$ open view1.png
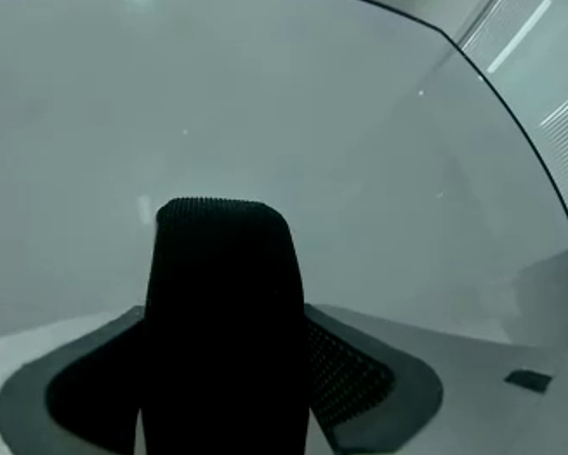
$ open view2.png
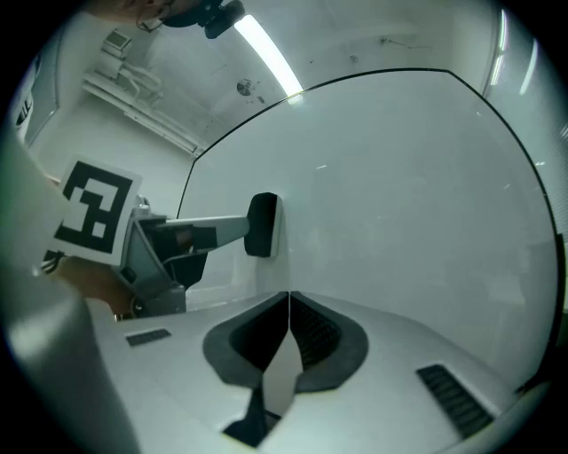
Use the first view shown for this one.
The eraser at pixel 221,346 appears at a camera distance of one hundred one millimetres.
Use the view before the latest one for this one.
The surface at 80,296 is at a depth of eighty-six millimetres.
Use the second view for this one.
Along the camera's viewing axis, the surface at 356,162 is one hundred ninety-five millimetres out.
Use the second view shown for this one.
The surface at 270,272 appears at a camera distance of two hundred nineteen millimetres.
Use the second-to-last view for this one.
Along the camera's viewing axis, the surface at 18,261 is seventy-seven millimetres out.
